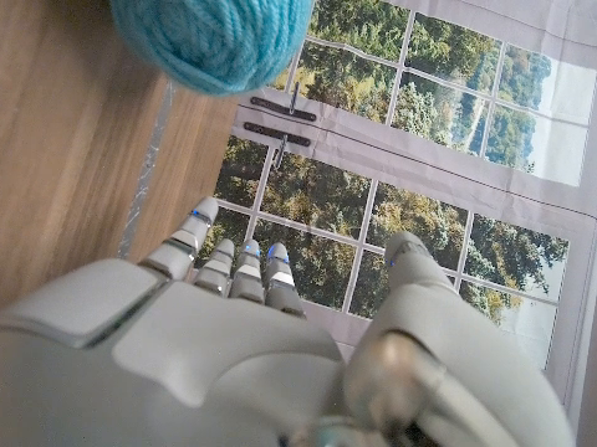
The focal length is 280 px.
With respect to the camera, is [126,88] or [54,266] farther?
[126,88]

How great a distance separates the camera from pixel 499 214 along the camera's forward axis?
1.811 feet

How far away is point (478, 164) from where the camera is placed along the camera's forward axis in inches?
21.92

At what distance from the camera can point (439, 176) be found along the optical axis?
1.778ft

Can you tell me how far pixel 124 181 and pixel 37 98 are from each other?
3.37 inches

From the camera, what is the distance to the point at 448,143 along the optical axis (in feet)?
1.81

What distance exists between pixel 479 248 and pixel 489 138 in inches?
7.99

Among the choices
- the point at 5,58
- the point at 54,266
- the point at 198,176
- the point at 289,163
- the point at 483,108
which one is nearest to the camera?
the point at 5,58

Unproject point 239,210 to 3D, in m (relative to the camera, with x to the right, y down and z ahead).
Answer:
(-0.106, -0.021, 0.488)

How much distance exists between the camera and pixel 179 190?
31.2 cm

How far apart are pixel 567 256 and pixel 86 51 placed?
767 mm

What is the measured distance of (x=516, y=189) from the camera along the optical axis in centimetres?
56.0

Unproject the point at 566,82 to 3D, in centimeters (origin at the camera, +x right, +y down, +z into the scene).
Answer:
(54.0, -26.2, 59.4)

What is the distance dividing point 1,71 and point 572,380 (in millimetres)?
832

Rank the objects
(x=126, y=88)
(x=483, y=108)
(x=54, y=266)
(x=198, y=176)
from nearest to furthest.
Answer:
(x=54, y=266) < (x=126, y=88) < (x=198, y=176) < (x=483, y=108)

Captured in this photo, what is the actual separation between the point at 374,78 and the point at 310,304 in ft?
1.35

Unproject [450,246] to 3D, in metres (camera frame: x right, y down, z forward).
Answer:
(0.284, 0.041, 0.532)

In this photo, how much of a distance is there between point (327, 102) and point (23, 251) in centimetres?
49.4

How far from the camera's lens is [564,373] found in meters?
0.54

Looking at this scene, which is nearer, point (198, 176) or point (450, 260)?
point (198, 176)

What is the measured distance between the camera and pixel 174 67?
5.30 inches

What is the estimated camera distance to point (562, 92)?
23.28 inches

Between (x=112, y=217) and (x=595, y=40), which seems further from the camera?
(x=595, y=40)
